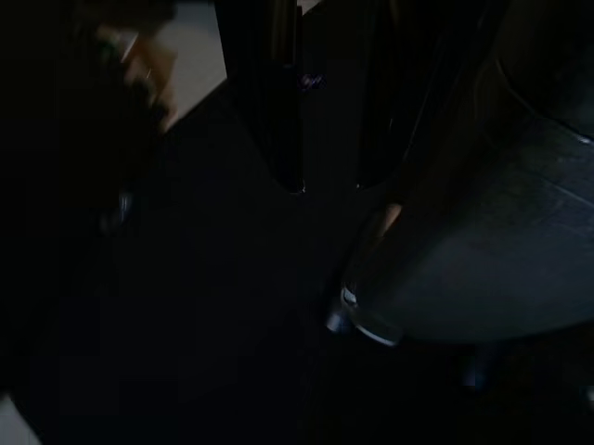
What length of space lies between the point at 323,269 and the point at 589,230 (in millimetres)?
479

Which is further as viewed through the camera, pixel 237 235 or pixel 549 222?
pixel 237 235

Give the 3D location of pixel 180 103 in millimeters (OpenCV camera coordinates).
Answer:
(-230, -247, 712)

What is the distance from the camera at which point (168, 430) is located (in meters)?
0.50

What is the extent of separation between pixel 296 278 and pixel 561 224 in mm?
480

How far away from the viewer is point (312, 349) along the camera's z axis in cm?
53.2

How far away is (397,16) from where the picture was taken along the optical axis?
0.234 ft

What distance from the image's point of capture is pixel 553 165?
77 mm

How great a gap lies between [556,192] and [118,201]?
0.65 m

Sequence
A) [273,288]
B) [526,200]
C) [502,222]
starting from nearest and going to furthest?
[526,200]
[502,222]
[273,288]

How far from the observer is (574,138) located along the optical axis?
0.220 feet

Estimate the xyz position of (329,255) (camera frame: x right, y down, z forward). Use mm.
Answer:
(48, 40, 573)

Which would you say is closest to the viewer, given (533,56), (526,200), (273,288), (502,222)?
(533,56)

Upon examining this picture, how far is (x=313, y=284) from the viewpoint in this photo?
0.56 metres

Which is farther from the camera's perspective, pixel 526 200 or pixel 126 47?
pixel 126 47

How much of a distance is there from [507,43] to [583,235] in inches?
2.12

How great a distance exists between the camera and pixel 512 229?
0.14 m

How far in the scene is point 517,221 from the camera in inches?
5.21

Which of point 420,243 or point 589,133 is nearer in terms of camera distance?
point 589,133

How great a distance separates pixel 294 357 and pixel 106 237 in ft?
1.18

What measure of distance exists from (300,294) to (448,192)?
0.43 metres

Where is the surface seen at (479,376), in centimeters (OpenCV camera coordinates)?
(25.6, 20.8, 51.2)

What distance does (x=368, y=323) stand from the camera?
258mm
